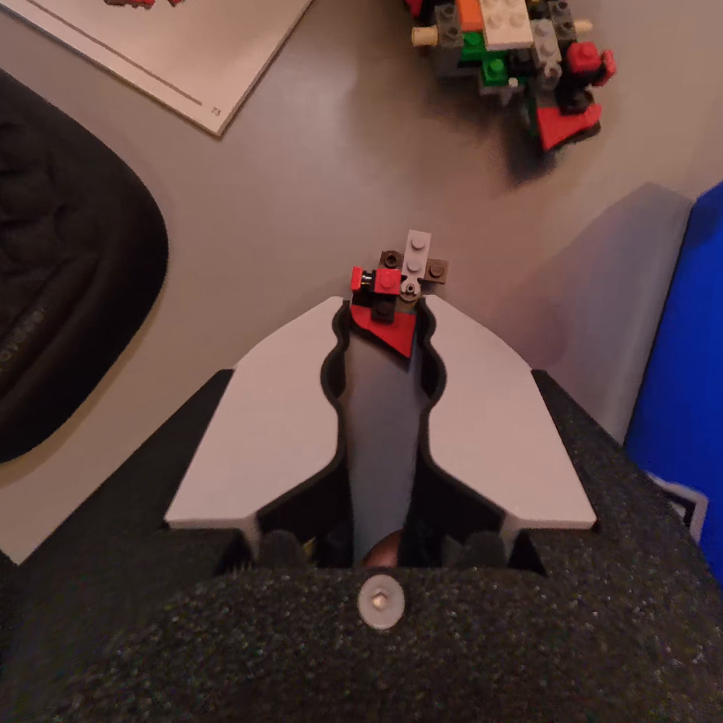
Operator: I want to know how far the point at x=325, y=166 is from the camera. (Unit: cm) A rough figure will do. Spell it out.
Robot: Fifteen centimetres.
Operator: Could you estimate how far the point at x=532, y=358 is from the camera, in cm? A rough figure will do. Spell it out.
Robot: Fifteen centimetres.
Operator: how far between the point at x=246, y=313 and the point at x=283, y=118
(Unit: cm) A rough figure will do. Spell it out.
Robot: Eight centimetres.
